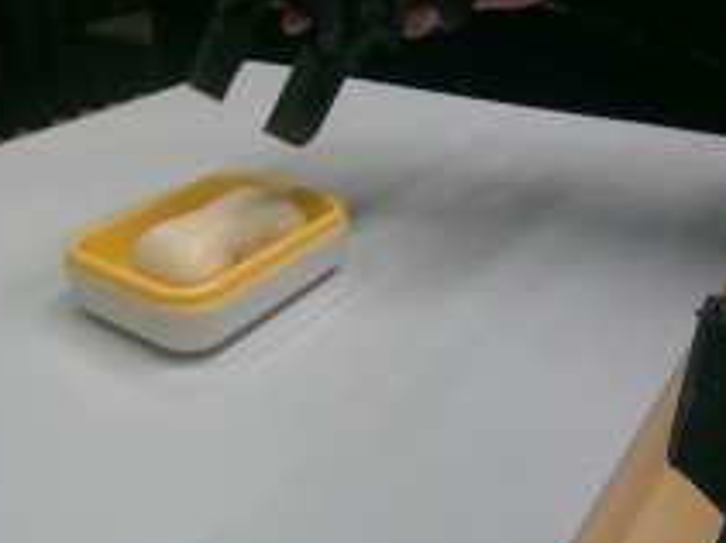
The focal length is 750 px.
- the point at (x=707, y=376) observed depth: 0.094 meters.
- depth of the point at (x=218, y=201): 0.384 meters.
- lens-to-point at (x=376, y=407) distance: 0.306 meters.
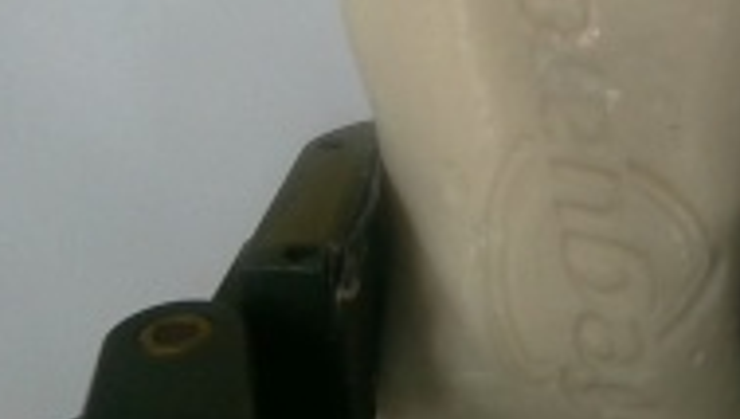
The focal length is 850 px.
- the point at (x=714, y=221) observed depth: 0.068 meters.
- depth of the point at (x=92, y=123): 0.206 meters.
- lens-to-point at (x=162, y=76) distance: 0.205 meters.
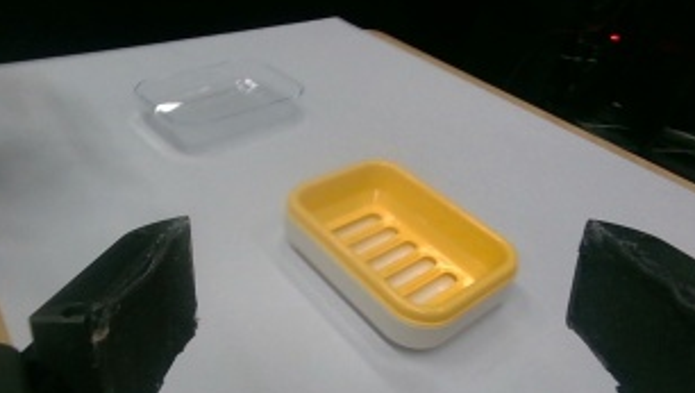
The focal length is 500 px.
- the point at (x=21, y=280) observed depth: 0.276 meters.
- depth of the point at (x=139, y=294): 0.069 meters.
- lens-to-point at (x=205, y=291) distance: 0.285 meters.
